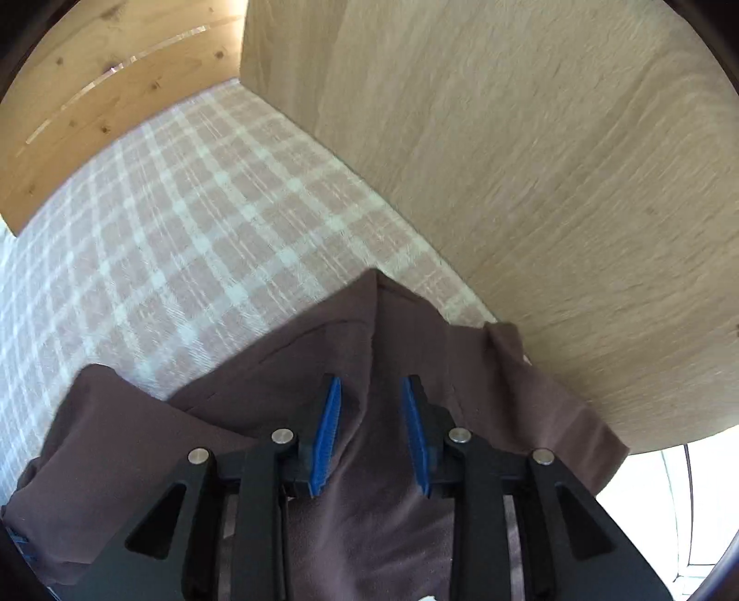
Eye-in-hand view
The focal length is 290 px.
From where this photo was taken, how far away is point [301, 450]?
approximately 6.4 centimeters
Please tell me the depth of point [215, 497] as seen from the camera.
approximately 5.0 centimeters
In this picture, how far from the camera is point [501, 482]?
approximately 5.0 centimeters
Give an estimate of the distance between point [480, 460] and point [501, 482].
approximately 0.8 centimeters
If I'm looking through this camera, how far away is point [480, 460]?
approximately 5.7 centimeters
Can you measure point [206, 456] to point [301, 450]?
approximately 2.6 centimeters
